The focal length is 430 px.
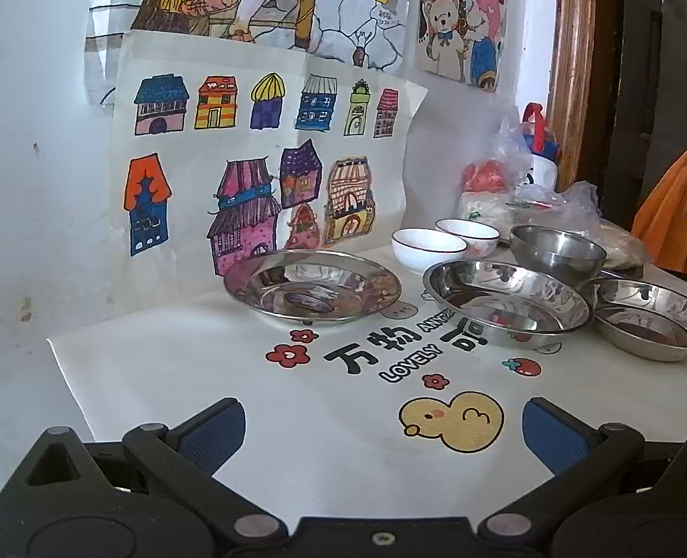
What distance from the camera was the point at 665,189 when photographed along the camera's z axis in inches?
32.39

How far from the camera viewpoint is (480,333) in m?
0.345

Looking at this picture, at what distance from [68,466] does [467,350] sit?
309mm

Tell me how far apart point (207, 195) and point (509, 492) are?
332 mm

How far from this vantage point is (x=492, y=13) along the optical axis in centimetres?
59.5

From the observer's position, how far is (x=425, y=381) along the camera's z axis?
0.295 meters

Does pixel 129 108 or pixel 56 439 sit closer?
pixel 56 439

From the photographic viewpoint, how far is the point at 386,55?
47.0cm

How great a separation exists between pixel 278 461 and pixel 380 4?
0.481 m

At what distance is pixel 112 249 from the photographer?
0.320 m

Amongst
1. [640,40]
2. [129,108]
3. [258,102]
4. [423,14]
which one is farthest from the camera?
[640,40]

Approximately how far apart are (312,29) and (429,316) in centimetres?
31.1

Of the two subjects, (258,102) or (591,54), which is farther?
(591,54)

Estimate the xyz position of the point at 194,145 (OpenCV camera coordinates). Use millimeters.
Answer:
(-130, -116, 345)

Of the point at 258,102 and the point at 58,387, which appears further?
the point at 258,102

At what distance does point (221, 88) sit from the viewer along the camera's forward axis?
0.343 metres

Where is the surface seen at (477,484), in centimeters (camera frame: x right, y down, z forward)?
(7.0, 11.1, 20.4)

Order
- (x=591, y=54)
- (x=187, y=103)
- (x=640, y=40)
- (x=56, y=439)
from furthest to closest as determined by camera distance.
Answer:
(x=640, y=40) > (x=591, y=54) > (x=187, y=103) > (x=56, y=439)

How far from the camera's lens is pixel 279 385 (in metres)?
0.280

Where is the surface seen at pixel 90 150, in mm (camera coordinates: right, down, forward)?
(-196, -100, 280)

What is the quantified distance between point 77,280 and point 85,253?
0.024 m

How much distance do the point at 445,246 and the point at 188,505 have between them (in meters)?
0.477

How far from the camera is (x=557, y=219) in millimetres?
571
